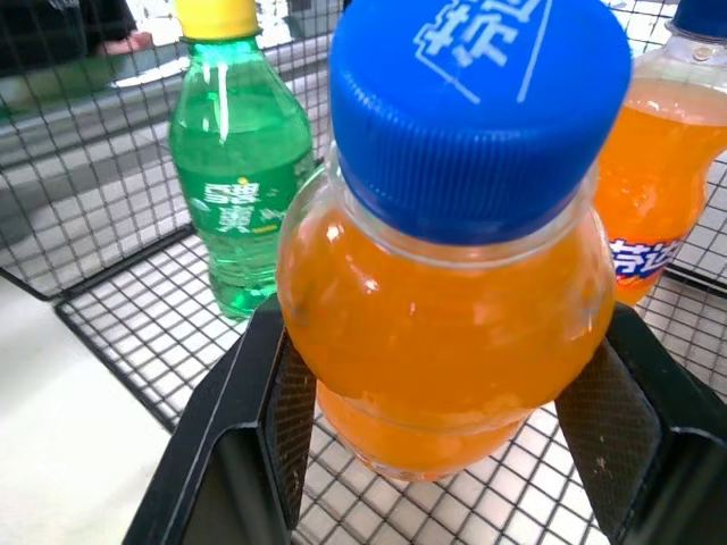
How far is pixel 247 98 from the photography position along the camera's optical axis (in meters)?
0.18

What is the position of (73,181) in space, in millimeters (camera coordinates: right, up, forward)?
(-210, 69, 328)

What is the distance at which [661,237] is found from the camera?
20.8 centimetres

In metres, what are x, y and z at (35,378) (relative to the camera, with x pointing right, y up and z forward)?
(-0.155, -0.051, 0.214)

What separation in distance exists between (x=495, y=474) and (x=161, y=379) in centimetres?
16.2

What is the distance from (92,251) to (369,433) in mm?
273

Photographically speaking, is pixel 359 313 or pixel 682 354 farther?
pixel 682 354

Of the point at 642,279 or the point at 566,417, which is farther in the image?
the point at 642,279

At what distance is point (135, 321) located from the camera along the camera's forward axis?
9.78 inches

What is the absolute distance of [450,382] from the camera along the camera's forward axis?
6.3 centimetres

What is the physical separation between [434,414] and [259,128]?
0.16 meters

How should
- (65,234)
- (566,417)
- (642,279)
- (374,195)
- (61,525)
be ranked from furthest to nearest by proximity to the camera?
(65,234) → (642,279) → (61,525) → (566,417) → (374,195)

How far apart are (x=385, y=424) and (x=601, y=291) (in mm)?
40

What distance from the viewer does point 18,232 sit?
0.29 metres

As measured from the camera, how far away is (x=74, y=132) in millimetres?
307

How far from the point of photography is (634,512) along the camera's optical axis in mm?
63

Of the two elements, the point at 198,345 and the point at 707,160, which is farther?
the point at 198,345

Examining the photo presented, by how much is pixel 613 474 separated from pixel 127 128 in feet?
1.22

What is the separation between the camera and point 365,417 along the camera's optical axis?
0.08m

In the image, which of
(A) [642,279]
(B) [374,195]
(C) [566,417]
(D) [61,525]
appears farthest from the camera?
(A) [642,279]

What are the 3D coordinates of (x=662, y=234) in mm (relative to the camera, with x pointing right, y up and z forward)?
(143, 19, 206)

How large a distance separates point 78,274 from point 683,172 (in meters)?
0.33

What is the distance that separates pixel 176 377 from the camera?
22.1cm
